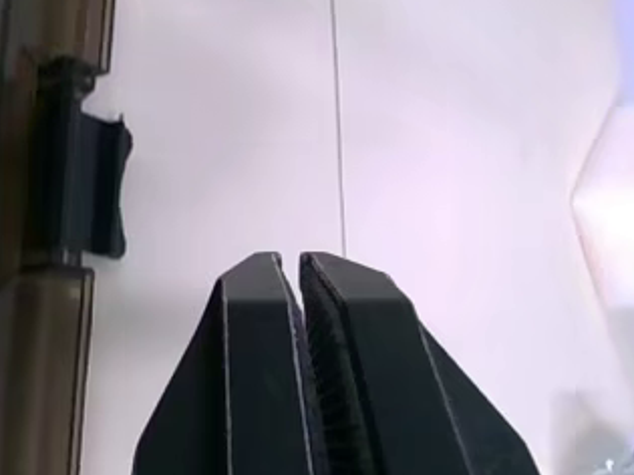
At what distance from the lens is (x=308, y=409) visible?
6.8 cm

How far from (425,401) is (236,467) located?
0.68 inches

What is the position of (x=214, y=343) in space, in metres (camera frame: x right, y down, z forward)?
(-0.010, 0.010, 0.075)

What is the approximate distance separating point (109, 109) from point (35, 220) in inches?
1.75

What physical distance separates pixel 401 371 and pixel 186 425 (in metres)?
0.019

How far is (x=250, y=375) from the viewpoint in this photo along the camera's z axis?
6.9 centimetres

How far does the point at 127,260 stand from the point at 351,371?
142mm

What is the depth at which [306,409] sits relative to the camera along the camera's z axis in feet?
0.221

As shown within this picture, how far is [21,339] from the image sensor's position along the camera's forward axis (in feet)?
0.555

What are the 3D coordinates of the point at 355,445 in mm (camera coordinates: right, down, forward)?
(3, 17, 66)

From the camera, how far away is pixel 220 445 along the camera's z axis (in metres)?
0.065

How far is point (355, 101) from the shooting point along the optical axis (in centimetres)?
32.8

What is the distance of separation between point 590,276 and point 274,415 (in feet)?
1.597

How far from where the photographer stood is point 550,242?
0.510 meters

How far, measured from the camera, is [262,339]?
73 millimetres

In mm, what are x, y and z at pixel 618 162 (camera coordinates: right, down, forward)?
(173, -44, 499)

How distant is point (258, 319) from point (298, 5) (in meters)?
0.244

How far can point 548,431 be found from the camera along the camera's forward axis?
460 millimetres
